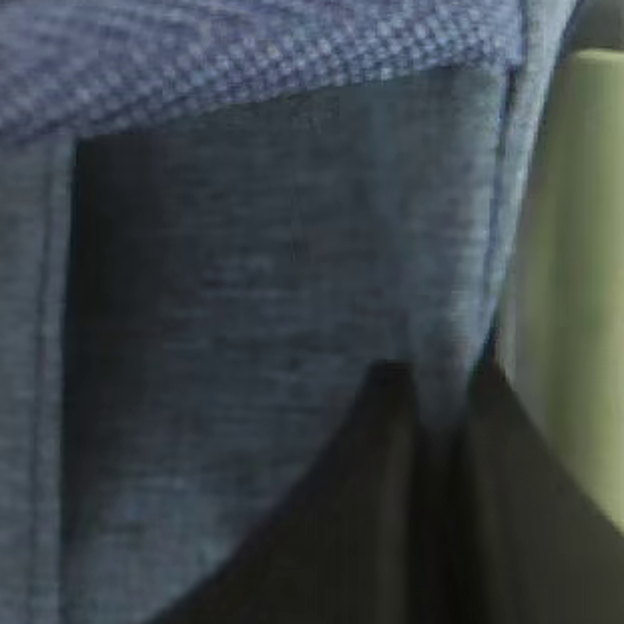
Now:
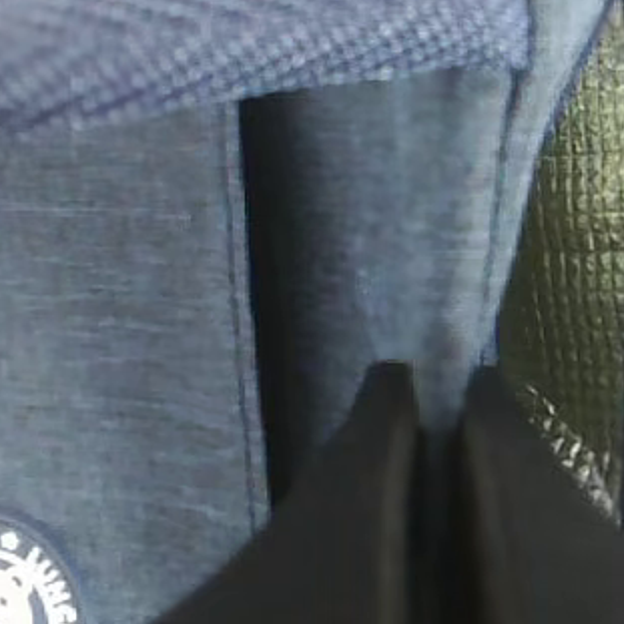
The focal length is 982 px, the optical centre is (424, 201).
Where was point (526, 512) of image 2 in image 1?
on the gripper
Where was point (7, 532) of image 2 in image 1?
out of view
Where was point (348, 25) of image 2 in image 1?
moved
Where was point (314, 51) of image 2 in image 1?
moved
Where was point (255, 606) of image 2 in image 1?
on the gripper
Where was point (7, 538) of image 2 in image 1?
out of view
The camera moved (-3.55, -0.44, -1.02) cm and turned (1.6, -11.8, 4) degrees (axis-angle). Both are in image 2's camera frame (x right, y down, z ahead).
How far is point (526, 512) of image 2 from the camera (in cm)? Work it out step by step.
In image 1: it moves with the camera, so can't triangulate
Depth by eye ≈ 8.6 cm
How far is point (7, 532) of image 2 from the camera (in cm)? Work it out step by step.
In image 1: out of view, so can't triangulate
Depth by eye ≈ 14.0 cm
